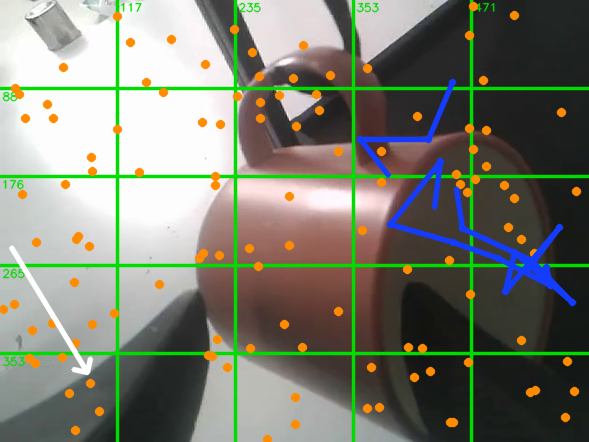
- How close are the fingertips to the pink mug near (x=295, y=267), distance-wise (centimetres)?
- The pink mug near (x=295, y=267) is 1.8 cm away.
